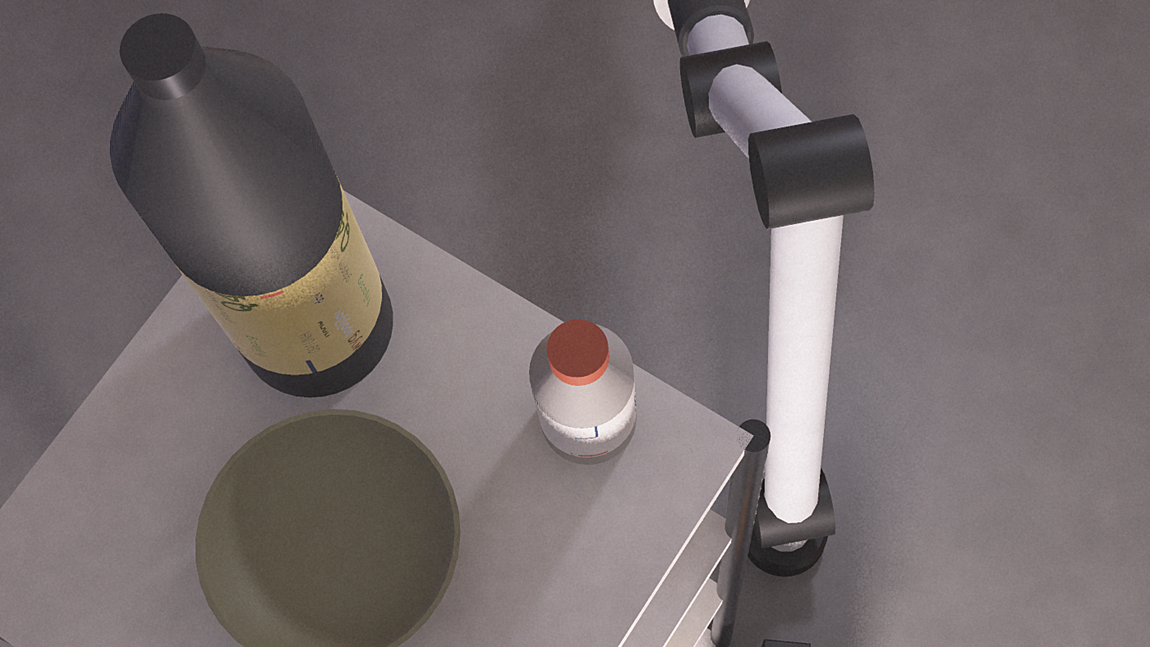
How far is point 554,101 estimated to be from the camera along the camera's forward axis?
1.713m

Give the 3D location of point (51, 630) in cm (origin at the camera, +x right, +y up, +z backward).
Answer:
(-28.0, -16.4, -89.0)

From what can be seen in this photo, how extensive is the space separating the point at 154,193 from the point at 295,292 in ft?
0.355

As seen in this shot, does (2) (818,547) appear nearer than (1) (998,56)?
Yes

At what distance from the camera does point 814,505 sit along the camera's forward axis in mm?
1408

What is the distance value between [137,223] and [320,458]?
86.6cm

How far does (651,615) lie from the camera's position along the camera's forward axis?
1.087 meters

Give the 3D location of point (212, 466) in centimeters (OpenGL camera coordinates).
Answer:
(-20.0, -7.9, -91.7)

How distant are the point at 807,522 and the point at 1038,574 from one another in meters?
0.253

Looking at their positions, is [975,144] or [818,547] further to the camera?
[975,144]

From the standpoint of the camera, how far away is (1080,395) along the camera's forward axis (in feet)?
5.161

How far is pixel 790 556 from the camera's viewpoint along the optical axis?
1.499 m

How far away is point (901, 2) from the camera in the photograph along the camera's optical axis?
173.1 cm

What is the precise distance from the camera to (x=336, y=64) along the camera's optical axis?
1.742m

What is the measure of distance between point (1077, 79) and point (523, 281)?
0.598m

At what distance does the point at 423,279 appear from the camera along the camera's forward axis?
3.113ft

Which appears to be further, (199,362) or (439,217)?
(439,217)

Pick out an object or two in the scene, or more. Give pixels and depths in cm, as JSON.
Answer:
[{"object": "bowl", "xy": [328, 534], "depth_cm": 89.5}]
